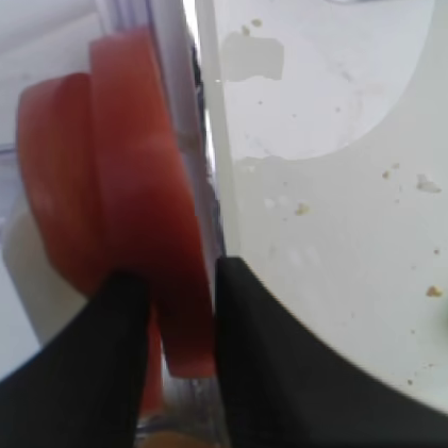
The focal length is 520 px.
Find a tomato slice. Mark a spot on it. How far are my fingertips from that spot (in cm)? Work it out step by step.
Where the fingertips would meet: pixel (183, 294), depth ≈ 12.1 cm
Tomato slice: pixel (148, 201), depth ≈ 9.8 cm
Forward = object depth - fingertip depth = 9.8 - 12.1 = -2.3 cm
Right of the fingertips ≈ -0.7 cm
Down from the fingertips ≈ -2.3 cm
Straight-line distance = √(forward² + right² + down²) = √((-2.3)² + (-0.7)² + (-2.3)²) = 3.3 cm
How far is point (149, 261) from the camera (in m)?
0.103
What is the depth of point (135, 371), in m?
0.098
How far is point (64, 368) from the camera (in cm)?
7.3
